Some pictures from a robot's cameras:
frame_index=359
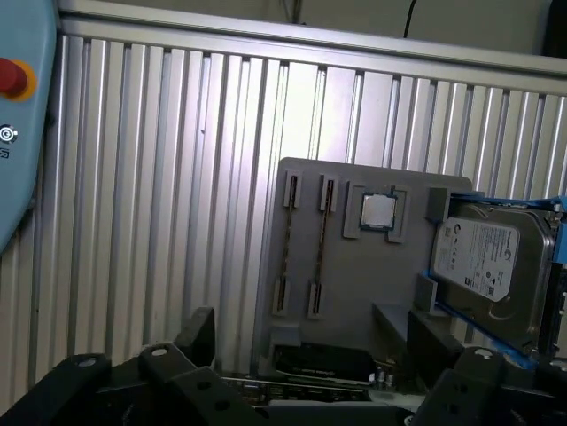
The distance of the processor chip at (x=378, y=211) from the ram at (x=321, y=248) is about 6.8cm.
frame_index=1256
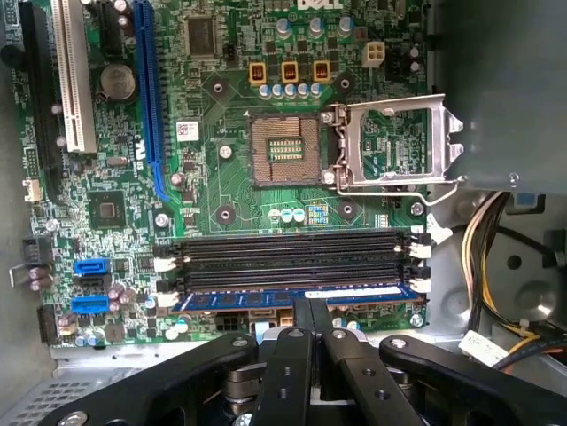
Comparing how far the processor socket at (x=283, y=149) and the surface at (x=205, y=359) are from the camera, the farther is the processor socket at (x=283, y=149).
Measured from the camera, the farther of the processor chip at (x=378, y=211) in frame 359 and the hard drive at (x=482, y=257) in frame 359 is the processor chip.
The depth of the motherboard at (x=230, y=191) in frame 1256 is 21.3cm.
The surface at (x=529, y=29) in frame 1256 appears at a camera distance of 13.7cm.
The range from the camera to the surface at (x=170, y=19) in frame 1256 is 20.1cm.
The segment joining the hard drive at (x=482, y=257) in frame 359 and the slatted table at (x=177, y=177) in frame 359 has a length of 29.2cm.
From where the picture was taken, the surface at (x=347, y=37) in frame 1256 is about 20.3cm away.
